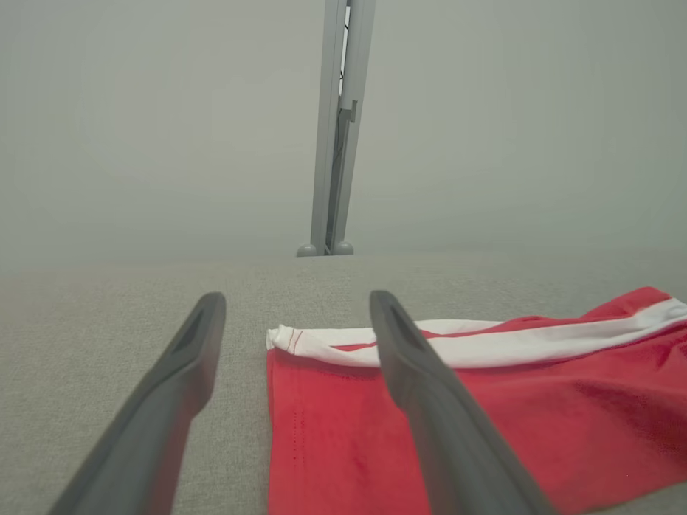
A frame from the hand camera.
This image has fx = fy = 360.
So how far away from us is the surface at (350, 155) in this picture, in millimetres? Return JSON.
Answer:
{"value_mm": 668}
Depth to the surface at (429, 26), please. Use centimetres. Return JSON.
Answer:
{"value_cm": 60}
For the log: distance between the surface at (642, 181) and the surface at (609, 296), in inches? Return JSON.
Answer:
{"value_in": 23}
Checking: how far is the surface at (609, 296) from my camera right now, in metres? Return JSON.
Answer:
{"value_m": 0.41}
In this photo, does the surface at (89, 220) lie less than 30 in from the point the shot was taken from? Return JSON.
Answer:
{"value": true}
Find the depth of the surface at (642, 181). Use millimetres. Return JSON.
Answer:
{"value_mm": 833}
